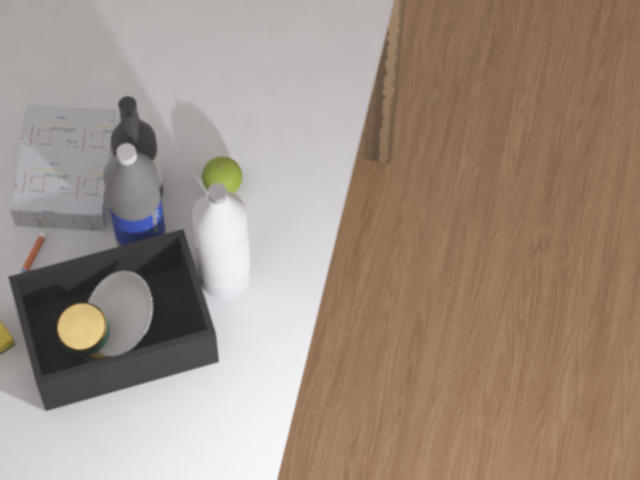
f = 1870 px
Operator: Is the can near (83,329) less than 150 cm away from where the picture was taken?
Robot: no
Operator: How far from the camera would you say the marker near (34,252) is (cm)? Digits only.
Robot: 321
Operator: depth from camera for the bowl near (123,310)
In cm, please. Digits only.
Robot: 311
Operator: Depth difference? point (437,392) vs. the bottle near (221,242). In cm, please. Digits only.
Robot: 93
